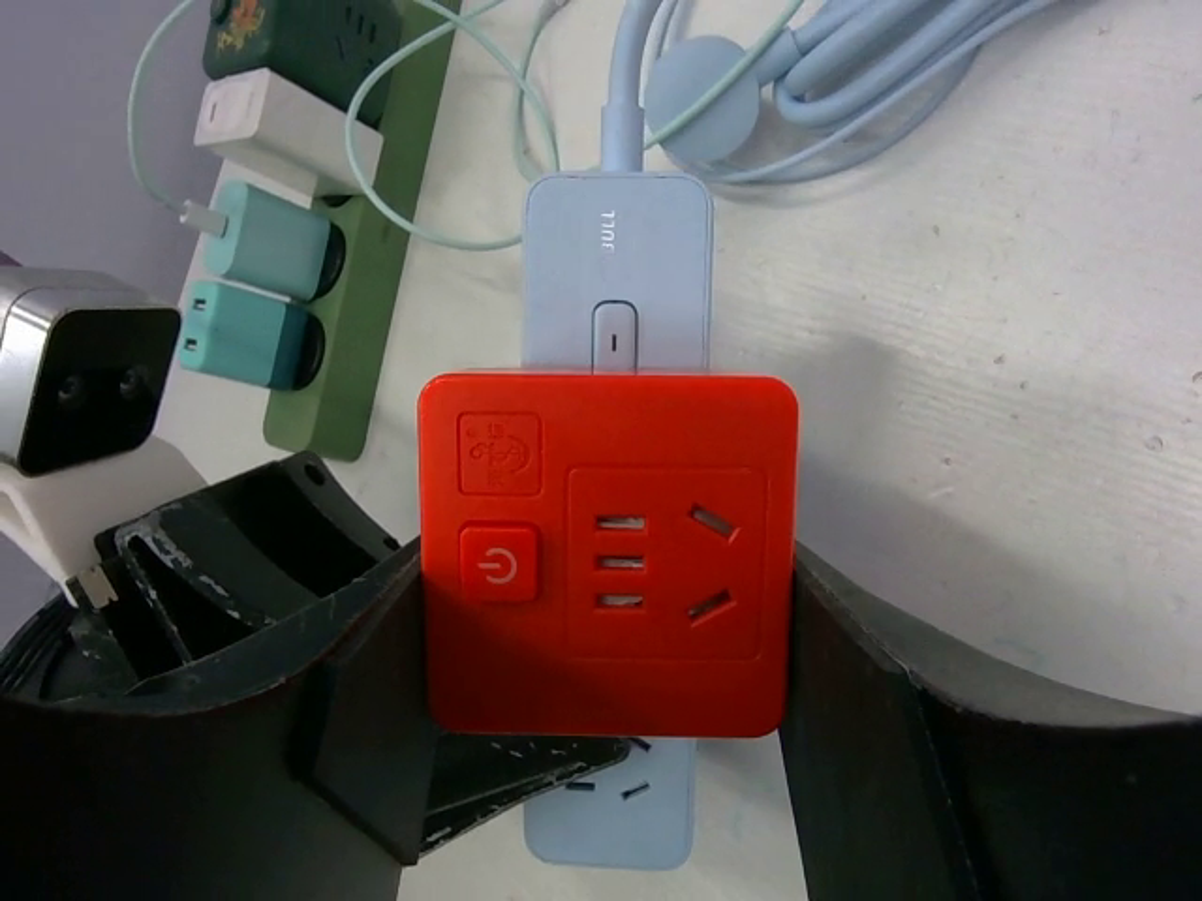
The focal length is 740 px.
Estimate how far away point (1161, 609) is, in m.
0.174
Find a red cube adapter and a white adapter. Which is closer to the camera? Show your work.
Red cube adapter: pixel (607, 515), depth ≈ 11.7 cm
White adapter: pixel (260, 122), depth ≈ 28.6 cm
Compare the depths: 11.7 < 28.6
Closer: red cube adapter
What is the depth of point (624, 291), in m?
0.145
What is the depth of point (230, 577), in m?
0.165
